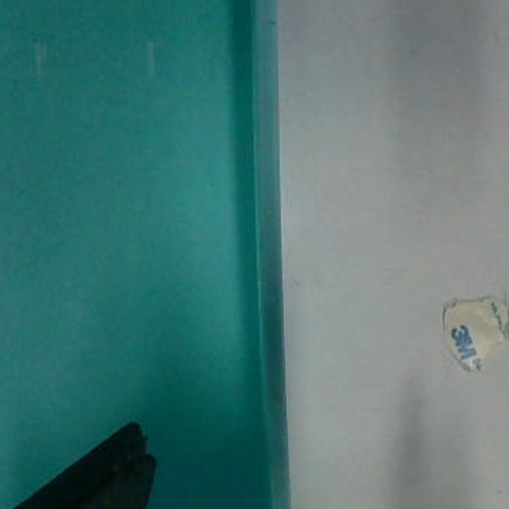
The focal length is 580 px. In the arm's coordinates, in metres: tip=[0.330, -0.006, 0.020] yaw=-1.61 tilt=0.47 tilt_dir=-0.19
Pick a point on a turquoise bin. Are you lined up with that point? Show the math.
Turquoise bin: at (75, 238)
Going straight down, the gripper lands at: (342, 356)
Gap right in the image ≈ -0.100 m
Gap up in the image ≈ 0.042 m
Image right, in the arm's axes = (cos(yaw), sin(yaw)) = (cos(-1.61), sin(-1.61)) = (-0.039, -0.999)
Image up, in the arm's axes = (-sin(yaw), cos(yaw)) = (0.999, -0.039)
Move = gap right × image right + gap up × image up = -0.100 × (-0.039, -0.999) + 0.042 × (0.999, -0.039) = (0.046, 0.098) m
Target = tip + move = (0.330, -0.006) + (0.046, 0.098) = (0.376, 0.092) m
Length of the move = √(0.046² + 0.098²) = 0.108 m
Lined up (within 0.02 m)? 0.108 ≥ 0.02, so no
